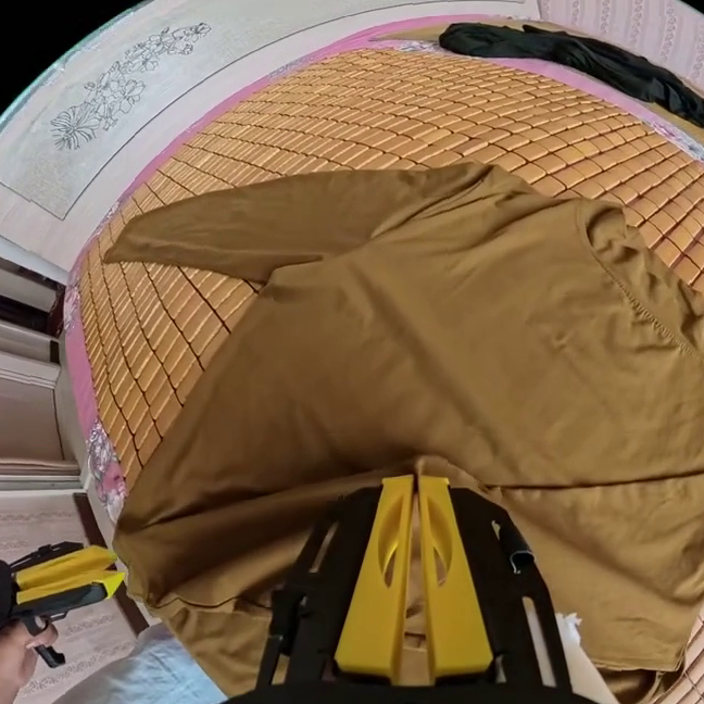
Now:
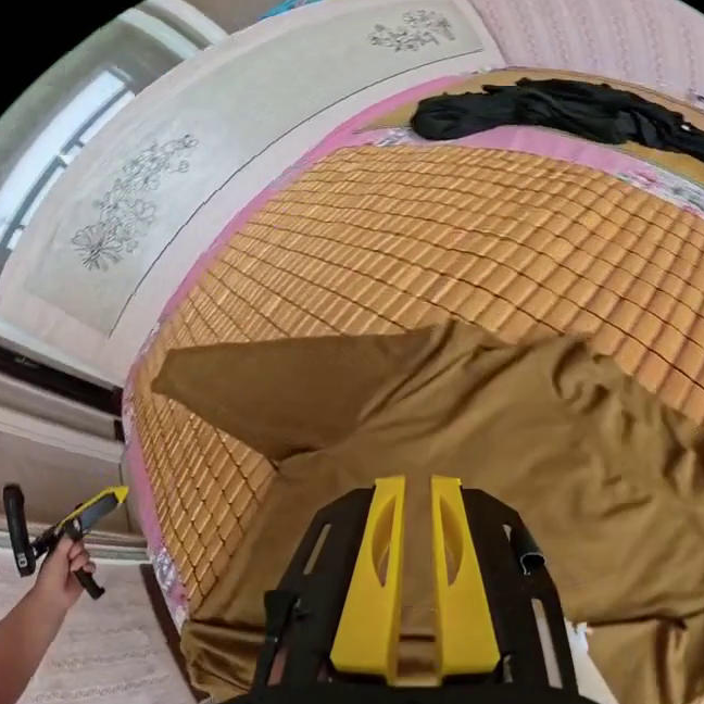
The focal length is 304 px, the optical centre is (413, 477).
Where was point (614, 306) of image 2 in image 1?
[635, 199]
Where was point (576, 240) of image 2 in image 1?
[602, 148]
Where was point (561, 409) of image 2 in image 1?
[594, 254]
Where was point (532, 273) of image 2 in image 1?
[563, 156]
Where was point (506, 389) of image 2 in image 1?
[542, 225]
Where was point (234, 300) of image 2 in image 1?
[218, 160]
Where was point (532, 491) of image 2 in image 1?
[571, 316]
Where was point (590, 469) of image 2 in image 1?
[623, 309]
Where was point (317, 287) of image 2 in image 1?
[327, 138]
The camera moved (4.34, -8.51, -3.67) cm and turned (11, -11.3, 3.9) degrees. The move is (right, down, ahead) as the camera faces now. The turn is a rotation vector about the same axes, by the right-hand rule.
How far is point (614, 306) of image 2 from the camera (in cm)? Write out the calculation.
Match in image 1: (635, 199)
Lens distortion: too large to triangulate
Estimated depth ≈ 19.0 cm
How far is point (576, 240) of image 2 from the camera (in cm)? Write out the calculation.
Match in image 1: (602, 148)
Lens distortion: too large to triangulate
Estimated depth ≈ 20.8 cm
